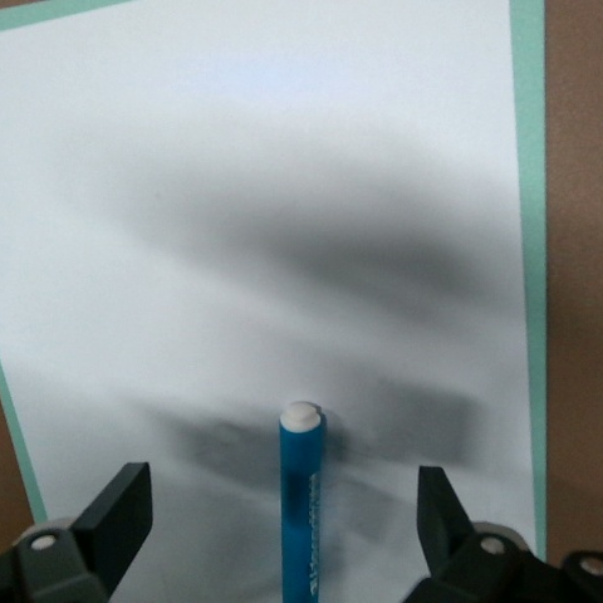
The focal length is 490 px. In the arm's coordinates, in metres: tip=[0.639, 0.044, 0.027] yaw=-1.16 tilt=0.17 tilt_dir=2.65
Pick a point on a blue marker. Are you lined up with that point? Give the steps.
Blue marker: at (302, 426)
Where the gripper would land: (297, 456)
Gap right in the picture ≈ 0.002 m
Gap up in the picture ≈ 0.011 m
Picture right, in the arm's axes = (cos(yaw), sin(yaw)) = (cos(-1.16), sin(-1.16)) = (0.399, -0.917)
Picture up, in the arm's axes = (-sin(yaw), cos(yaw)) = (0.917, 0.399)
Move = gap right × picture right + gap up × picture up = 0.002 × (0.399, -0.917) + 0.011 × (0.917, 0.399) = (0.011, 0.003) m
Target = tip + move = (0.639, 0.044) + (0.011, 0.003) = (0.650, 0.047) m
Distance to move = √(0.011² + 0.003²) = 0.011 m
Lined up (within 0.02 m)? 0.011 < 0.02, so yes
